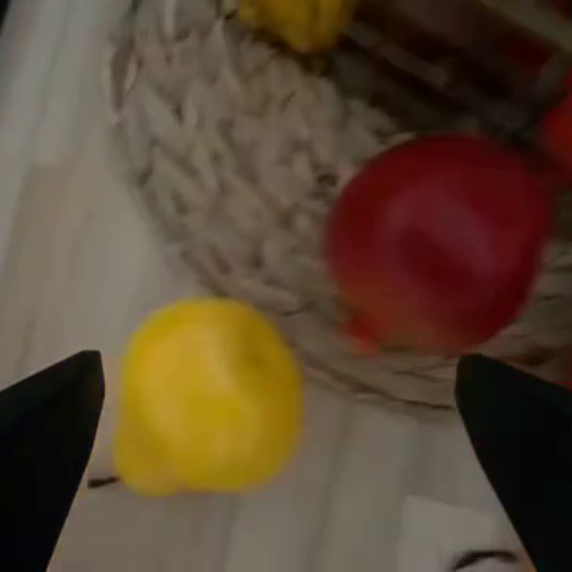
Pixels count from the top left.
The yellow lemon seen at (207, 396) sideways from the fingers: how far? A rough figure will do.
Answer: left by 2 centimetres
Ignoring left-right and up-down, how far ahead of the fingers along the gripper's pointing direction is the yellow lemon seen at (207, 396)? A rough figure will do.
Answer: around 6 centimetres
